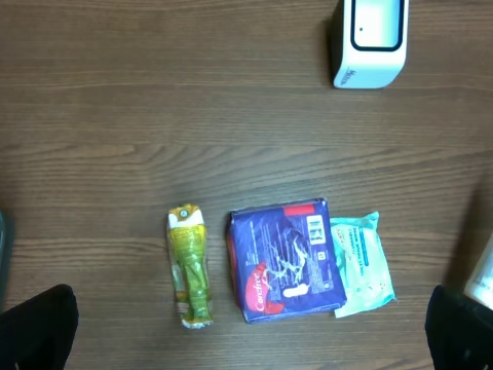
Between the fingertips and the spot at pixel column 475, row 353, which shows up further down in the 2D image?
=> the spot at pixel column 475, row 353
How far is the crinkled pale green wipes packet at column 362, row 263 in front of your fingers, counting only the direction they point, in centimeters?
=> 26.3 centimeters
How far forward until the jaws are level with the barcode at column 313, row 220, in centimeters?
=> 26.7 centimeters
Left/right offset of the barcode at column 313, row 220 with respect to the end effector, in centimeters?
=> 8.0 centimeters right
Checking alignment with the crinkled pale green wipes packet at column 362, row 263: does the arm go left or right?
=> right
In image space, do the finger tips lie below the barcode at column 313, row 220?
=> yes
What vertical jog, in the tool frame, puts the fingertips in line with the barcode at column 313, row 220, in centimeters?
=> 13.8 centimeters down
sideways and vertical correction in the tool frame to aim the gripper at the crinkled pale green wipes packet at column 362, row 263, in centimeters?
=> 14.6 centimeters right; 20.0 centimeters down
